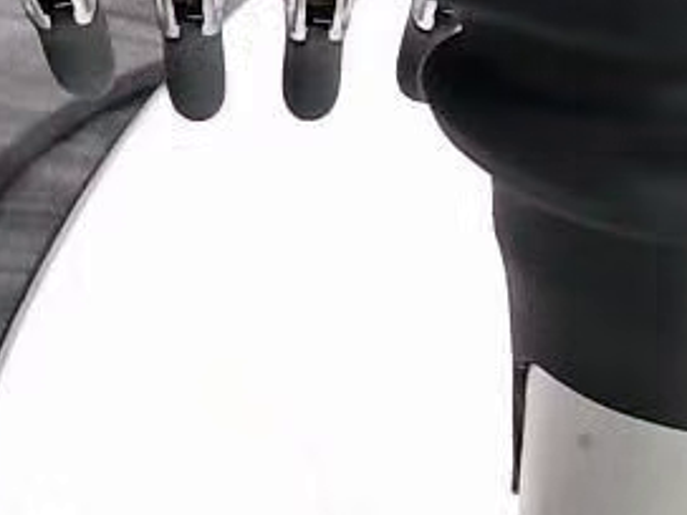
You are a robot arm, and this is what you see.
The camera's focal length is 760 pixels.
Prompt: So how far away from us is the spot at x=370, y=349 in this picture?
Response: The camera is 13.3 inches from the spot at x=370, y=349.

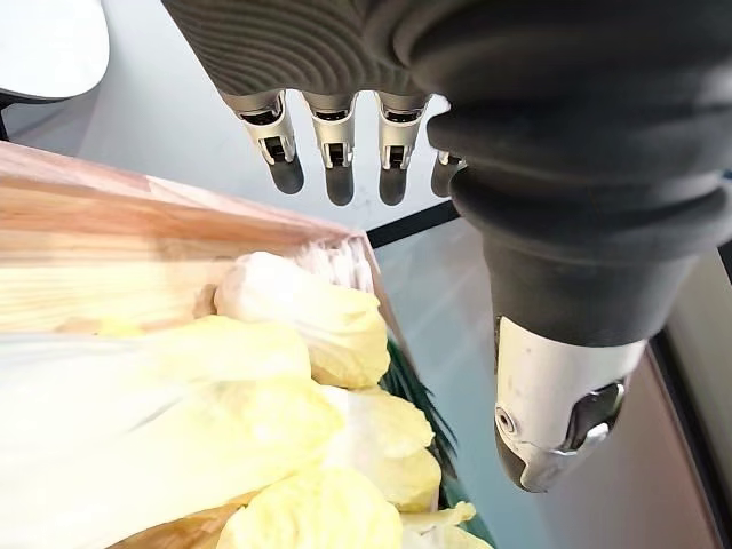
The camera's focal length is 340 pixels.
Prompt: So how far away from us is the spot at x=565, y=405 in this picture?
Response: The camera is 3.4 inches from the spot at x=565, y=405.

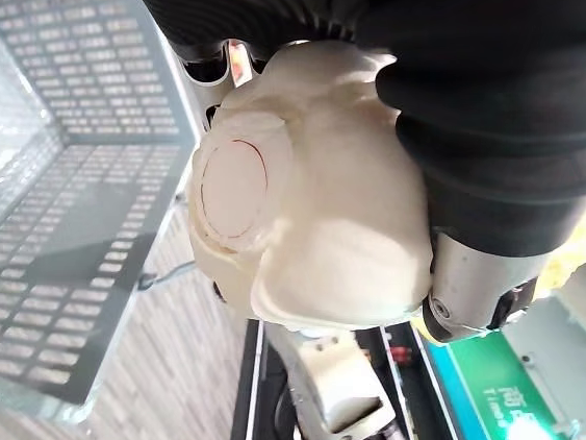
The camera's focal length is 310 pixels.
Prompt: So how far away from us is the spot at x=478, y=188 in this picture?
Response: The camera is 2.4 inches from the spot at x=478, y=188.

